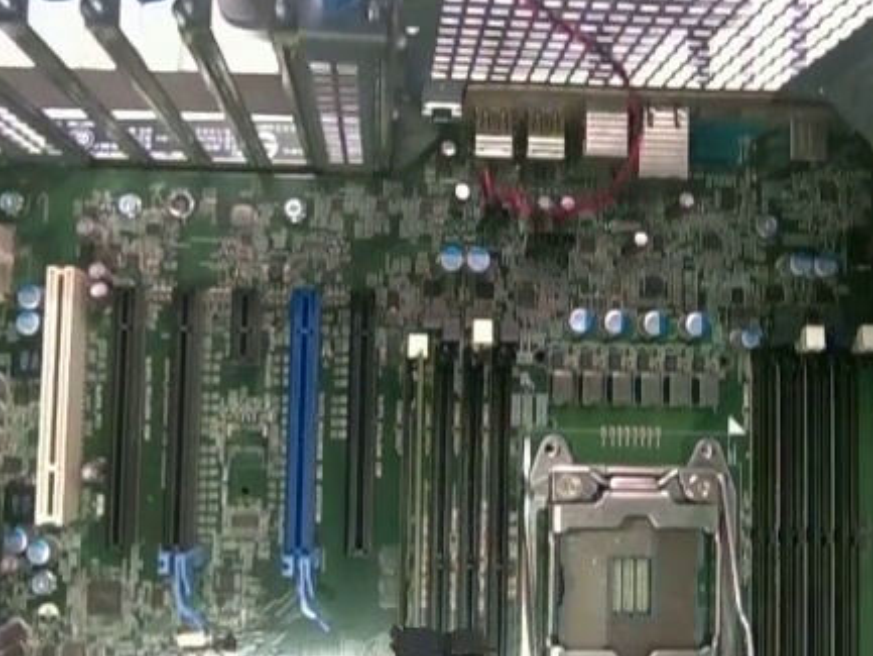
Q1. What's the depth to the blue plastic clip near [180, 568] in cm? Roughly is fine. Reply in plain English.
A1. Depth: 26 centimeters.

